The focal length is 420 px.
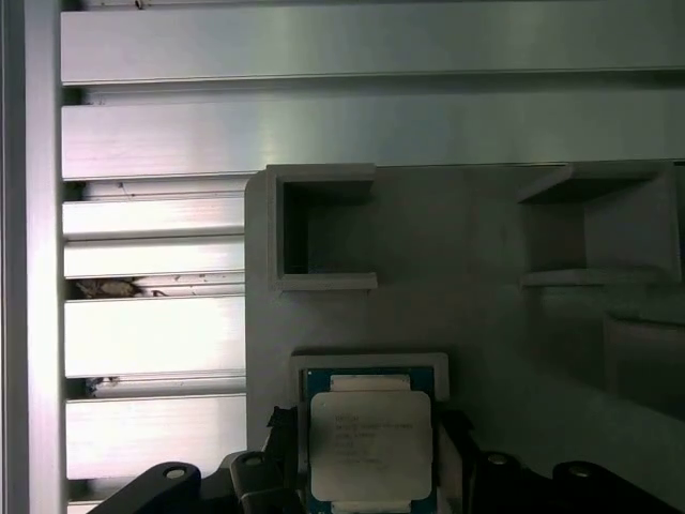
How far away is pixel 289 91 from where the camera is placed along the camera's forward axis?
175 millimetres

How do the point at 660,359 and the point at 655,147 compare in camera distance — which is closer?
the point at 660,359

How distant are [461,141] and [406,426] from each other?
4.45 inches

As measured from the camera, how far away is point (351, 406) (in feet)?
0.47

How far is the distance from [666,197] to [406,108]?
0.10 meters

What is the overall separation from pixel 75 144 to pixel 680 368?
0.23m

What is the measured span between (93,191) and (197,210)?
0.04 meters

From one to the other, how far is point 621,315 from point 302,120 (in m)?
0.15

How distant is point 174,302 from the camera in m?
0.17

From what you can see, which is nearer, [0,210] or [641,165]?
[641,165]

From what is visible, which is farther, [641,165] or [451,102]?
[451,102]

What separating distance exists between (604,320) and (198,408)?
0.17 metres

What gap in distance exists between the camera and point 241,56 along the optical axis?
17.4 cm

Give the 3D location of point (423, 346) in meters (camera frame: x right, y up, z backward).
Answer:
(0.031, -0.033, -0.165)

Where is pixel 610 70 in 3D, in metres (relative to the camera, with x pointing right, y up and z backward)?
(0.114, 0.081, -0.177)

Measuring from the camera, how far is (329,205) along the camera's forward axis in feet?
0.54

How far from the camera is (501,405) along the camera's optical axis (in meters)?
0.17

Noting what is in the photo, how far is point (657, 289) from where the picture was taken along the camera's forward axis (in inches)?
6.63

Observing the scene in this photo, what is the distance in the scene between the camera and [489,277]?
0.17 meters

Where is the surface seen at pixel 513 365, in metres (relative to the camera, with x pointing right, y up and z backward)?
(0.067, -0.041, -0.165)

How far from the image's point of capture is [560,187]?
14.3 centimetres
